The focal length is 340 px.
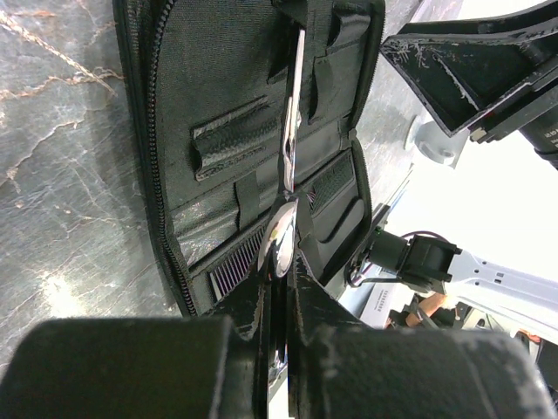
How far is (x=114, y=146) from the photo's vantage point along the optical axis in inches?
4.71

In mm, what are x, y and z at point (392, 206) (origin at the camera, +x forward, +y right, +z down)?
(760, 242, -10)

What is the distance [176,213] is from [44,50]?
0.08 meters

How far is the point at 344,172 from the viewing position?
0.32 meters

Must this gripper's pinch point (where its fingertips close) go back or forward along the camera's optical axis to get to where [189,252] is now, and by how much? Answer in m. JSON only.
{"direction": "forward", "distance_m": 0.029}

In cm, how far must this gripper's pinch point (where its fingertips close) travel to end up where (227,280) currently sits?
6.5

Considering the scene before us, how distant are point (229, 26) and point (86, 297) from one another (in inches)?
4.91

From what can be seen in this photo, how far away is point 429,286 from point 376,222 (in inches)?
5.64

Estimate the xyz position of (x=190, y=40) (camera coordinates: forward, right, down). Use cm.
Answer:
(13.0, -3.6, -6.5)

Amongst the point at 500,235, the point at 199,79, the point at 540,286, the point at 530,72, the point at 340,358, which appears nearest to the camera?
the point at 340,358

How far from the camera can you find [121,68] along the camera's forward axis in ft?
0.36

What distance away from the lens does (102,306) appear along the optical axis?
142 millimetres

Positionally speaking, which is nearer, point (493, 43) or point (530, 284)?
point (493, 43)

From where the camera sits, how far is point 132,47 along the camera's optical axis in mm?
109

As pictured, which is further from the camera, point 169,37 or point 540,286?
point 540,286

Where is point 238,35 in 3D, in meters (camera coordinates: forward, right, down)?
(0.150, -0.020, -0.077)

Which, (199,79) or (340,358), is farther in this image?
(199,79)

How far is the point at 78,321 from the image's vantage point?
3.4cm

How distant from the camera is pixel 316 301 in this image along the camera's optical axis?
3.39 inches

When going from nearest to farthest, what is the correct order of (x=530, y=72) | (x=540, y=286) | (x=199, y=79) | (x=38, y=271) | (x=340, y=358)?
(x=340, y=358) → (x=38, y=271) → (x=199, y=79) → (x=530, y=72) → (x=540, y=286)

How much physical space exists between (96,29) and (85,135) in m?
0.03

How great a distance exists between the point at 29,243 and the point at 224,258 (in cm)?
10.4

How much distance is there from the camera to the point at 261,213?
22.1cm

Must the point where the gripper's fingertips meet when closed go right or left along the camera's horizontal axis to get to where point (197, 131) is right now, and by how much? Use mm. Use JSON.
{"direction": "left", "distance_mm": 37}

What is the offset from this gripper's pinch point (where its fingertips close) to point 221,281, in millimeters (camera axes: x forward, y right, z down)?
(49, -34, 22)

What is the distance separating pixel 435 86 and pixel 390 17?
123 millimetres

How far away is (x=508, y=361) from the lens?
0.103ft
